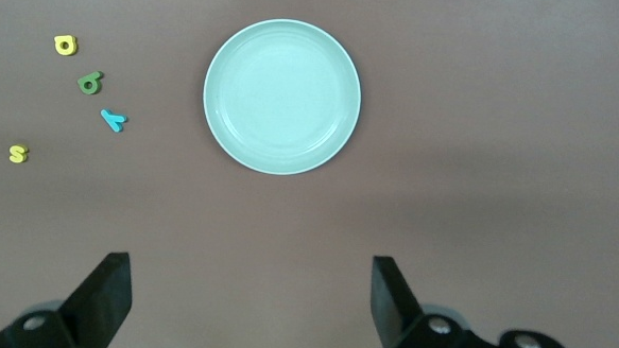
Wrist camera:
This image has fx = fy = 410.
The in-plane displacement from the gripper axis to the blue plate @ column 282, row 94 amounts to 1.6 cm right and 4.2 cm up.
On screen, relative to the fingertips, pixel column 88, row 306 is lower.
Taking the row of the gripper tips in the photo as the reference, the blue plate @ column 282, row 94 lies above it.
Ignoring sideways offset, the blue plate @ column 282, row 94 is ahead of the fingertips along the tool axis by 38.1 cm.
